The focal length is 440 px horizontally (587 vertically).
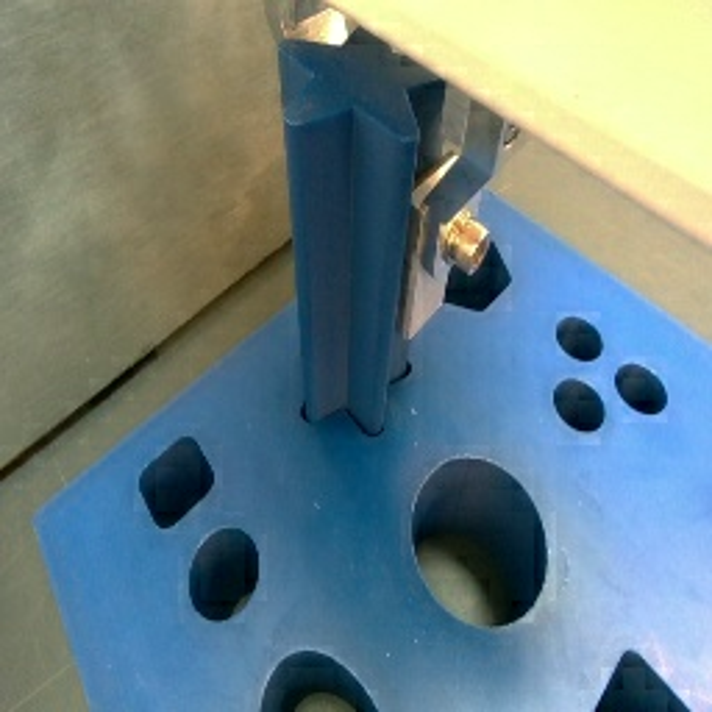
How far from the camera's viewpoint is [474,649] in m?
0.12

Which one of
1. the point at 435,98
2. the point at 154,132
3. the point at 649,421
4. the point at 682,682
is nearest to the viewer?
the point at 435,98

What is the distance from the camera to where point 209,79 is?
0.25 metres

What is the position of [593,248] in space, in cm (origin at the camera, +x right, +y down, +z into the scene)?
(16.0, -5.4, 28.0)

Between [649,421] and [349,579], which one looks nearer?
[349,579]

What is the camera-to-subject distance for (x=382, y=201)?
0.311ft

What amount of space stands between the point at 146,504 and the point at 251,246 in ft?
0.49

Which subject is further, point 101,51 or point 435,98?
point 101,51

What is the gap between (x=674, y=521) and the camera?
0.14 metres

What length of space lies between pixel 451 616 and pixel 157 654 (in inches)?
3.44

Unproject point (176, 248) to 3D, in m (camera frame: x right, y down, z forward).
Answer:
(-0.097, -0.047, 0.246)

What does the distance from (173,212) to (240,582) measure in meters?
0.16

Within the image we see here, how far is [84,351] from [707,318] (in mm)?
345

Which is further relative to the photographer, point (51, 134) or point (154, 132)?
point (154, 132)

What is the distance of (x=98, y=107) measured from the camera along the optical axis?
0.740ft

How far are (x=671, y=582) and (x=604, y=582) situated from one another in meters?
0.02

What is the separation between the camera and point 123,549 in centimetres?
14.3

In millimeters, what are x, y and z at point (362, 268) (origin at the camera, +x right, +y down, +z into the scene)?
(4, -17, 112)

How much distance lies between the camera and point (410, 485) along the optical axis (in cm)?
15.0

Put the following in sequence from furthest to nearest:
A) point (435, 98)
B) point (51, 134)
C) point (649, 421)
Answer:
point (51, 134)
point (649, 421)
point (435, 98)

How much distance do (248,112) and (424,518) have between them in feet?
0.68

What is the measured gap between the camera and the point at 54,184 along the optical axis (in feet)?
0.71

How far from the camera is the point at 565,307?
0.19m
